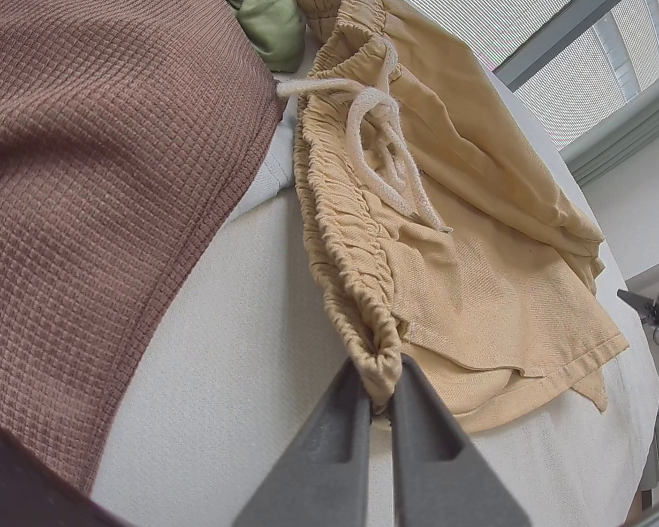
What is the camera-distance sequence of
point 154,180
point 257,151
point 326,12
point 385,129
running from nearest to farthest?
1. point 154,180
2. point 257,151
3. point 385,129
4. point 326,12

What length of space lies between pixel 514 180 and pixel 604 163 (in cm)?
207.2

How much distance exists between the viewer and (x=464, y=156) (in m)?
0.16

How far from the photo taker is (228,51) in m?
0.09

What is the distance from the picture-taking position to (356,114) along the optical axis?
0.11 m

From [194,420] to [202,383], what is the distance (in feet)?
0.04

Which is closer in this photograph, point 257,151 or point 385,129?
point 257,151

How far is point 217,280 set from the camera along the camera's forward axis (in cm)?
9.1

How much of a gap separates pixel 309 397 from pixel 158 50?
0.12 metres

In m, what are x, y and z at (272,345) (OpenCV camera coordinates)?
(-0.019, 0.028, 0.094)

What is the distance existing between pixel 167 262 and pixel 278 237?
0.05 m

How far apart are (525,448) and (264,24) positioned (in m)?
0.31

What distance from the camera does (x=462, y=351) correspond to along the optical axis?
0.12 m

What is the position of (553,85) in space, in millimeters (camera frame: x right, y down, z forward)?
(1152, -893, 950)

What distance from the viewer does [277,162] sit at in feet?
0.36

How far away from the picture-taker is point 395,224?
11.5 centimetres

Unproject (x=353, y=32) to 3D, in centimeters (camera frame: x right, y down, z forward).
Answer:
(0.8, -11.4, 10.8)

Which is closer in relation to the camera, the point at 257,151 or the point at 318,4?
the point at 257,151

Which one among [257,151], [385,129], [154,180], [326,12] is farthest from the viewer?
[326,12]

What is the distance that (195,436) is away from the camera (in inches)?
2.81

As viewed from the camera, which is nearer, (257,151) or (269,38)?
(257,151)

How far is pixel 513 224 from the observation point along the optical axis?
0.628 ft
